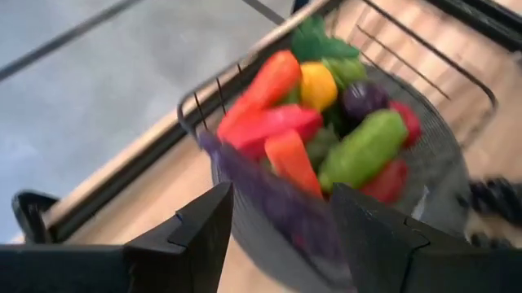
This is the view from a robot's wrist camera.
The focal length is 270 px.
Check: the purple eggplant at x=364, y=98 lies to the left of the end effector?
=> nope
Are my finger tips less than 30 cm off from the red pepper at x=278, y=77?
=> yep
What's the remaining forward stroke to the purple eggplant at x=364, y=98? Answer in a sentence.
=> Counting only the direction the gripper points, the purple eggplant at x=364, y=98 is ahead of the jaw tips by 21 cm.
